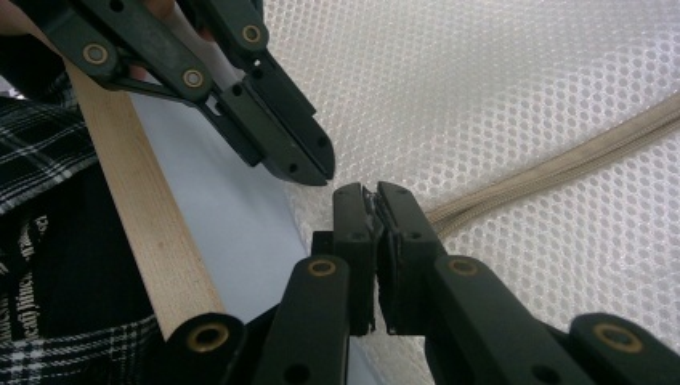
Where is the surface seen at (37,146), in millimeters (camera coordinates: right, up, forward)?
(-209, 31, 239)

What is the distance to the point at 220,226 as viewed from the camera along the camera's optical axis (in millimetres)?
136

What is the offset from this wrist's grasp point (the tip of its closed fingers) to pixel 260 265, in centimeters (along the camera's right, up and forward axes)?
(-3.8, -2.0, 1.5)

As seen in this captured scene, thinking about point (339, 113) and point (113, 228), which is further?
point (113, 228)

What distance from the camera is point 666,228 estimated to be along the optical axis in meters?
0.108

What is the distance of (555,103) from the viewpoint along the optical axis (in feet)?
0.405

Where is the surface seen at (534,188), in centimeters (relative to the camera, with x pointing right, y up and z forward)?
(6.6, 0.1, 11.7)

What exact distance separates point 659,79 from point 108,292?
10.61 inches

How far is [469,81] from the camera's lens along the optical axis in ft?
0.440

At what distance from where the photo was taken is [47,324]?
0.190m

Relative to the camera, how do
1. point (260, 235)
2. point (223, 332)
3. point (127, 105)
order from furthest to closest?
point (127, 105)
point (260, 235)
point (223, 332)

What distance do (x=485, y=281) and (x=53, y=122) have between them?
1.022 ft

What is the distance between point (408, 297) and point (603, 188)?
0.286ft

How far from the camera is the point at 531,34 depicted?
0.137 m

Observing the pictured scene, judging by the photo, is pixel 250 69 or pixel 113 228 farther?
pixel 113 228

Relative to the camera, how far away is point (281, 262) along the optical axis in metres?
0.127

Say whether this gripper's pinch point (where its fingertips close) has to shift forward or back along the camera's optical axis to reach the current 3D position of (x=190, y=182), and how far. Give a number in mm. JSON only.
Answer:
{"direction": "forward", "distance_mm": 33}

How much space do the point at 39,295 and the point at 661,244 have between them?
0.945ft

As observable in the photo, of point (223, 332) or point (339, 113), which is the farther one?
point (339, 113)

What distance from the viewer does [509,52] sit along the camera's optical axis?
0.136 metres

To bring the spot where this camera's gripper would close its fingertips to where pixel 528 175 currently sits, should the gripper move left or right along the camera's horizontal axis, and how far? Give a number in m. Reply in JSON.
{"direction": "right", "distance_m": 0.055}

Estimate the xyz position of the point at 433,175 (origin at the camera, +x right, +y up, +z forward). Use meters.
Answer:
(0.028, 0.005, 0.104)

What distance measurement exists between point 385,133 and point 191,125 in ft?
0.288

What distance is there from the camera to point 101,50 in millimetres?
87

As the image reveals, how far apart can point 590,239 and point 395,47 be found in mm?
101

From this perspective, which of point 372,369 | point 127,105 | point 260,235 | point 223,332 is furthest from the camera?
point 127,105

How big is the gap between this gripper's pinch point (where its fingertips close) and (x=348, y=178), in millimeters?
13
